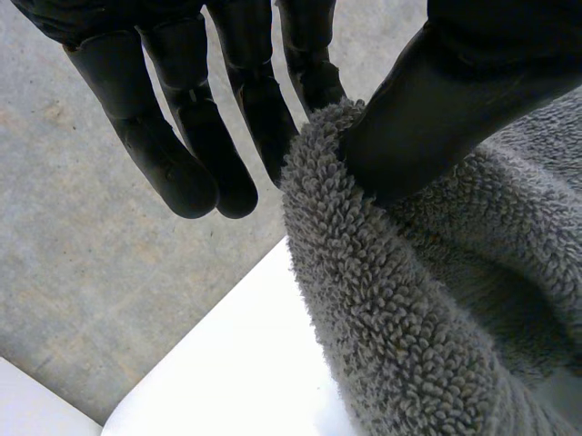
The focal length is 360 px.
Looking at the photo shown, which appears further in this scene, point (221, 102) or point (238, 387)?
point (221, 102)

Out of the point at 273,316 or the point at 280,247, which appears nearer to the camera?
the point at 273,316

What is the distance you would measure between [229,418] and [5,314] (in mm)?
433

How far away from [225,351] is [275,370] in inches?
5.24

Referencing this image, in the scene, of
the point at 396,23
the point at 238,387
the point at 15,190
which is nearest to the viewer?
the point at 238,387

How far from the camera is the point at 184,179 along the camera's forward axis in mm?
113

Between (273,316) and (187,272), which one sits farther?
(187,272)

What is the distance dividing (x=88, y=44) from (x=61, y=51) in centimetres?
57.7

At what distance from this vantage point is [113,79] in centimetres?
11.0

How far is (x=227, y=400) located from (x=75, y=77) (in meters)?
0.529

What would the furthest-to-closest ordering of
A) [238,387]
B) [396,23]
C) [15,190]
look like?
[396,23] > [15,190] > [238,387]

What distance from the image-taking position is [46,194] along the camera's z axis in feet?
1.828

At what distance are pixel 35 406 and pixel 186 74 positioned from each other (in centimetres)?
61.2

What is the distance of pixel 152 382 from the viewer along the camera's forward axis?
1.903 feet

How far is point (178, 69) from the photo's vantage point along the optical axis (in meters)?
0.131

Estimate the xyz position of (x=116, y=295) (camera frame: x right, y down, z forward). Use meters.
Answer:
(-0.297, 0.127, 0.603)

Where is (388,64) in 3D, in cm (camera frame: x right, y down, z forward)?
(20.1, -32.7, 73.8)

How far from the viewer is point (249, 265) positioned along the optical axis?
0.672 meters

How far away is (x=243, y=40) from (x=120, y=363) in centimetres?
63.5

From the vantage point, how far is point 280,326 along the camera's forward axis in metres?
0.440

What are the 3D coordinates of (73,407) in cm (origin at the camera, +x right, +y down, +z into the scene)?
(-35.9, 30.6, 58.0)

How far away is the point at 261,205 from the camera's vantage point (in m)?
0.672

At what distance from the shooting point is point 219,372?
0.455 meters
